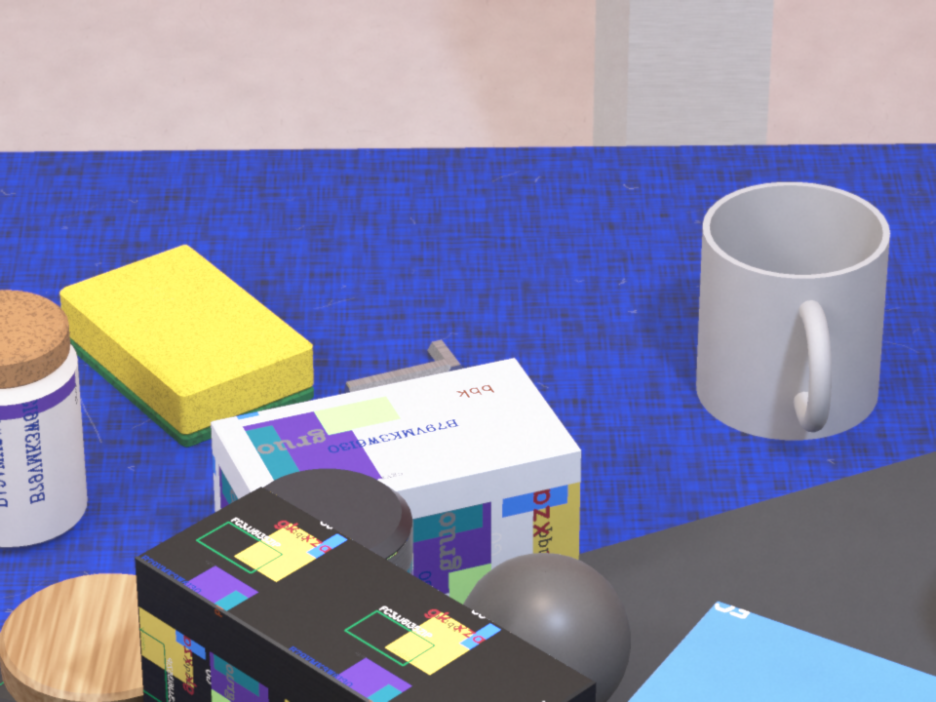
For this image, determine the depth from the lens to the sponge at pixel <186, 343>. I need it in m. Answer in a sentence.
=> Seen from the camera, the sponge at pixel <186, 343> lies at a depth of 1.64 metres.
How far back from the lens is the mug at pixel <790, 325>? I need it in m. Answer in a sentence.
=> The estimated depth of the mug at pixel <790, 325> from the camera is 1.59 metres.
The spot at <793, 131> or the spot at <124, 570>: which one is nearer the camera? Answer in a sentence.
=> Looking at the spot at <793, 131> and the spot at <124, 570>, what sits nearer the lens is the spot at <124, 570>.
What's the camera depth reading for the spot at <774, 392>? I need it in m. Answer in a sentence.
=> Relative to the camera, the spot at <774, 392> sits at a depth of 1.61 metres.
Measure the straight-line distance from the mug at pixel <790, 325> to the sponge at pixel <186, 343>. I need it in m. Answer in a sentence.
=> Taking depth into account, the mug at pixel <790, 325> and the sponge at pixel <186, 343> are 0.27 metres apart.
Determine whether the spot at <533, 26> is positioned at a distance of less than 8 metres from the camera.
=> Yes
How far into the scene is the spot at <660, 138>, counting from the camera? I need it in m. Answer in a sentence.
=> Looking through the camera, the spot at <660, 138> is about 2.75 metres away.
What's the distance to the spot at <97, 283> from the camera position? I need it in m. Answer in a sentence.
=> The spot at <97, 283> is at a depth of 1.68 metres.
